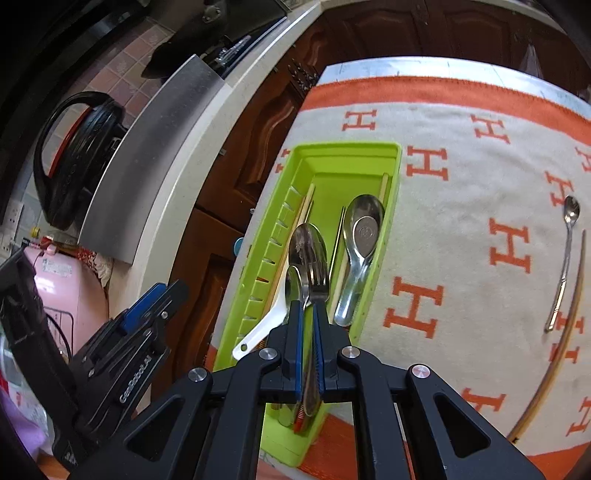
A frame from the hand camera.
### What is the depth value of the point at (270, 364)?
The depth is 0.075 metres.

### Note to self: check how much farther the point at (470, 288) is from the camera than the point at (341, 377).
About 0.082 metres further away.

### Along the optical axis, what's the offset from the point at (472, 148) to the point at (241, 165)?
0.168 metres behind.

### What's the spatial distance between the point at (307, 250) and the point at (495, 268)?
Just about 0.173 metres.

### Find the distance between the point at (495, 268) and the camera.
The point at (495, 268) sits about 0.145 metres away.

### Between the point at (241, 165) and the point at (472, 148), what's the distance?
Somewhere around 0.337 metres.

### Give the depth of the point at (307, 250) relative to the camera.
The point at (307, 250) sits about 0.199 metres away.

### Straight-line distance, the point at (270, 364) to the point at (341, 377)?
That's roughly 0.026 metres.

